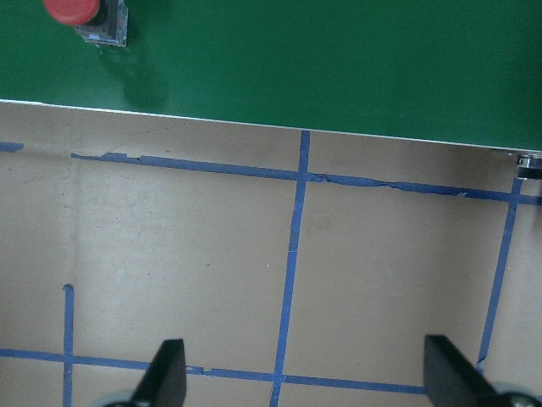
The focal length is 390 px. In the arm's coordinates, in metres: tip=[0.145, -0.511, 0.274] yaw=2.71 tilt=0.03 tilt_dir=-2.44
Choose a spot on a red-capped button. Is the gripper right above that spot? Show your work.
Red-capped button: pixel (69, 12)
Going straight down, the gripper lands at: (281, 234)
Gap right in the image ≈ -0.146 m
Gap up in the image ≈ 0.184 m
Image right, in the arm's axes = (cos(yaw), sin(yaw)) = (cos(2.71), sin(2.71)) = (-0.908, 0.418)
Image up, in the arm's axes = (-sin(yaw), cos(yaw)) = (-0.418, -0.908)
Move = gap right × image right + gap up × image up = -0.146 × (-0.908, 0.418) + 0.184 × (-0.418, -0.908) = (0.056, -0.228) m
New position = tip + move = (0.145, -0.511) + (0.056, -0.228) = (0.201, -0.739) m
Length of the move = √(0.056² + (-0.228)²) = 0.235 m
Lined up (within 0.02 m)? 0.235 ≥ 0.02, so no
